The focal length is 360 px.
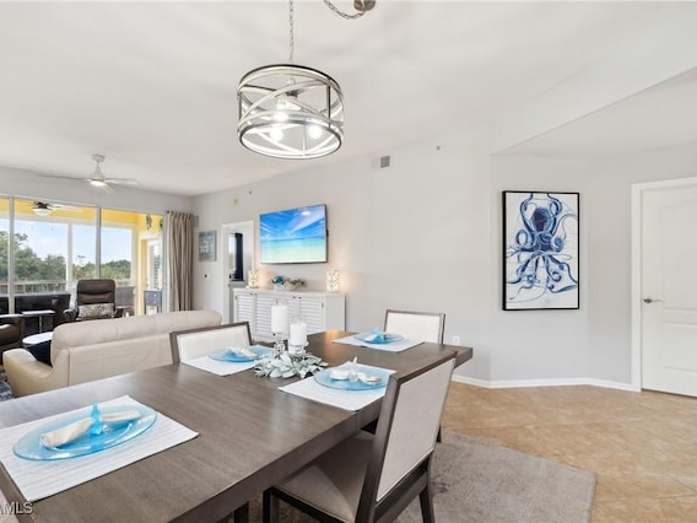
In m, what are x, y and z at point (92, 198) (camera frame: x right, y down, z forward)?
(-4.30, -1.06, 5.88)

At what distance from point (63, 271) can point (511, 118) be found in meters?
6.72

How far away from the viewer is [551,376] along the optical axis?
364cm

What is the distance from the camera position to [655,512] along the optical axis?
183cm

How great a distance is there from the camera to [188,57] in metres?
2.43

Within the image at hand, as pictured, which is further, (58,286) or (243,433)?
(58,286)

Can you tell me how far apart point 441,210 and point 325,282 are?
192 centimetres

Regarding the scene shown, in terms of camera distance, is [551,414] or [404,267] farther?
[404,267]

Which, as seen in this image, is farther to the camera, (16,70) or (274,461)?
(16,70)

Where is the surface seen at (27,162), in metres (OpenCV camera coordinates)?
(-4.44, -1.37, 4.82)

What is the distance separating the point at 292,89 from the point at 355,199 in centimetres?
310

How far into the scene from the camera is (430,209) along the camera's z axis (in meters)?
3.97

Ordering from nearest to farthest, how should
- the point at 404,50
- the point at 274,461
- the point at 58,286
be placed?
the point at 274,461 → the point at 404,50 → the point at 58,286

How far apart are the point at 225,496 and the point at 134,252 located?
7083 mm

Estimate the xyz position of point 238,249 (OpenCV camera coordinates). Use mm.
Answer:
(-2268, -240, 7277)

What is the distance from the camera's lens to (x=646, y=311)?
11.6 ft

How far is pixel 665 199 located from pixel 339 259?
11.4 feet

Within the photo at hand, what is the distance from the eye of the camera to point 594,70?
2595 millimetres

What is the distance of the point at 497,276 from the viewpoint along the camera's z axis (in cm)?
360

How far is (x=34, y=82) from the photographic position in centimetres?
275

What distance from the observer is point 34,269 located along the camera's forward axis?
17.5 feet

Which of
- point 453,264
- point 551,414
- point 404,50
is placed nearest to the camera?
point 404,50

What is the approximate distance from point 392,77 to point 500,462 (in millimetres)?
2780
